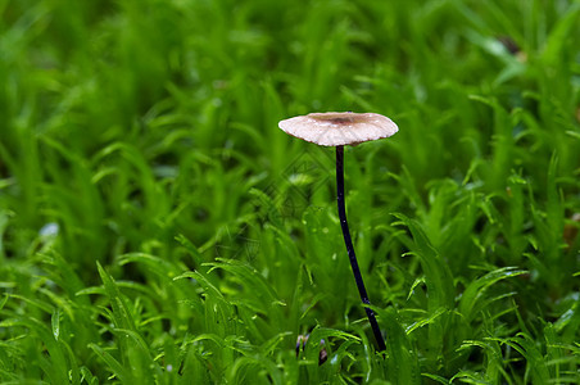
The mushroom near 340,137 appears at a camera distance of 14 cm.
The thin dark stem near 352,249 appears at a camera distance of 16 cm.
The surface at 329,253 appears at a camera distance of 18 cm.
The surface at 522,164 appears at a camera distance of 20 cm.
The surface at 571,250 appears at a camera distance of 18 cm.
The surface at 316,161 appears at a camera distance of 21 cm.
